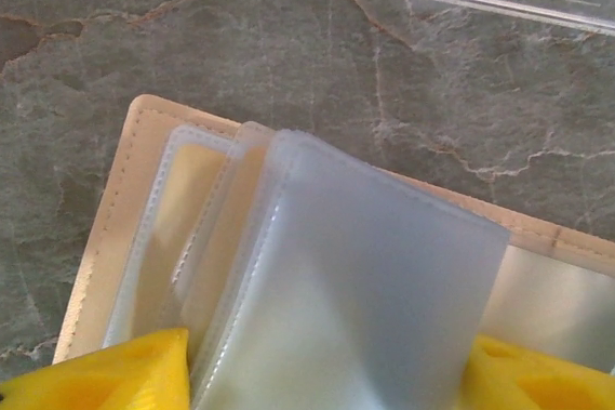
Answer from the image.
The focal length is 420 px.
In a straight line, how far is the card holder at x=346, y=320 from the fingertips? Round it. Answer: 0.01m.
